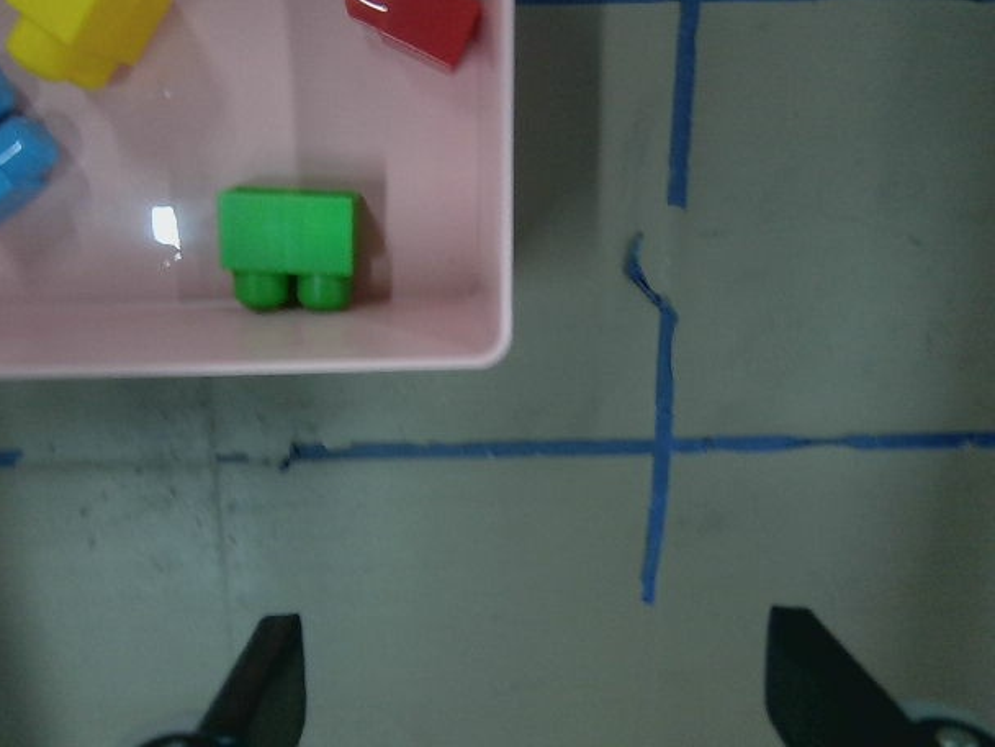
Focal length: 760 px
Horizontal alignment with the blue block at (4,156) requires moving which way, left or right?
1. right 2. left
2
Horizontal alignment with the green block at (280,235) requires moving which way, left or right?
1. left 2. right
1
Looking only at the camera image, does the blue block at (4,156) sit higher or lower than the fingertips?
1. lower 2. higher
2
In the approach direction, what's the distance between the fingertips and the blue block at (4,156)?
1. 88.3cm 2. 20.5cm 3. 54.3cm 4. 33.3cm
2
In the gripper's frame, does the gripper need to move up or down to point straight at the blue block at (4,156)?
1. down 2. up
2
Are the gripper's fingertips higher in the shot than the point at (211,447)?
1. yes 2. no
2
